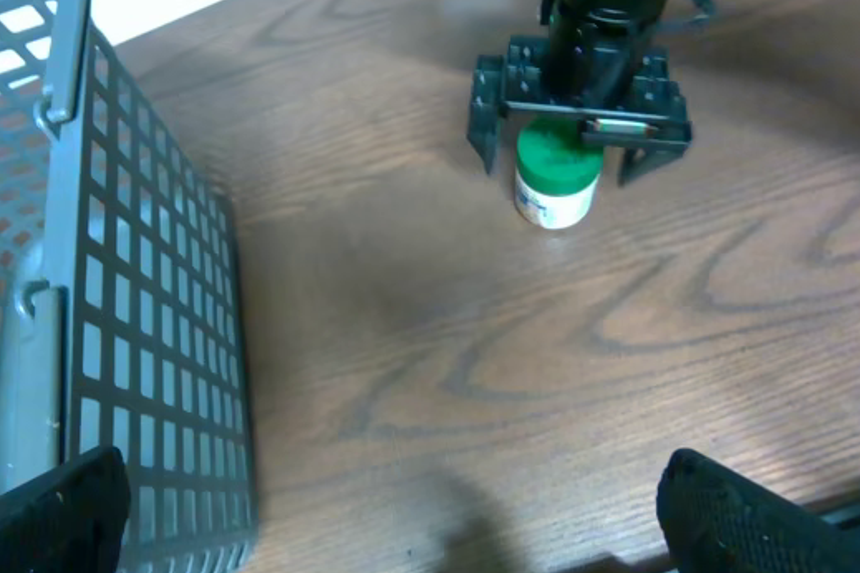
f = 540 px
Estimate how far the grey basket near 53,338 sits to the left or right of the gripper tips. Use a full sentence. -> The lateral move that lines the hand up with the grey basket near 53,338 is 12.8 cm left.
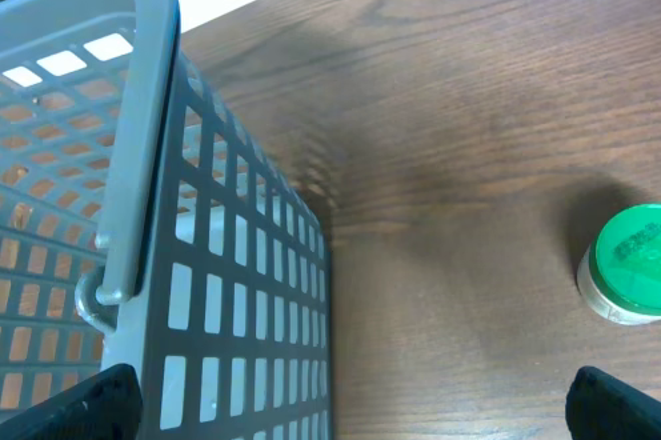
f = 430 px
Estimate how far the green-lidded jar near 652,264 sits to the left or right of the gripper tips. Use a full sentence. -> The lateral move that lines the hand up with the green-lidded jar near 652,264 is 17.3 cm right.
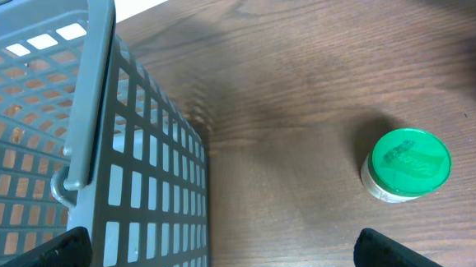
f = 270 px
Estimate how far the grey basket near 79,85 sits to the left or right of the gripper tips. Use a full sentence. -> The lateral move that lines the hand up with the grey basket near 79,85 is 7.5 cm left.
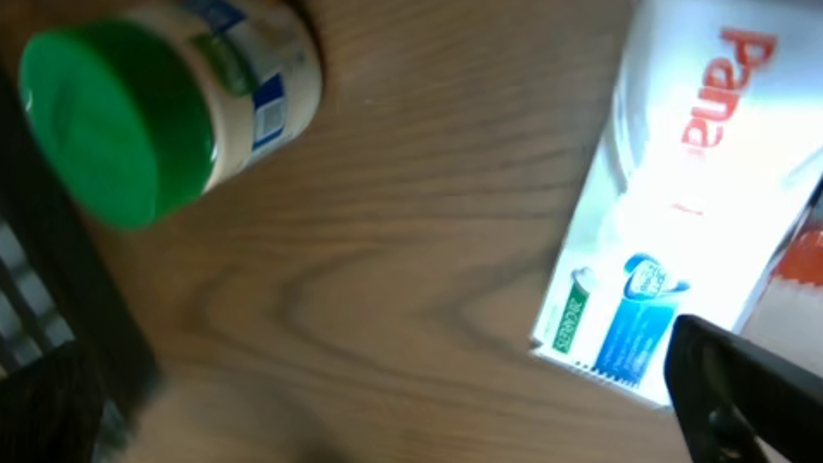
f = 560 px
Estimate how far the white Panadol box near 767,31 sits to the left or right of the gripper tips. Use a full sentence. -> The lateral move that lines the hand up with the white Panadol box near 767,31 is 8.3 cm right.
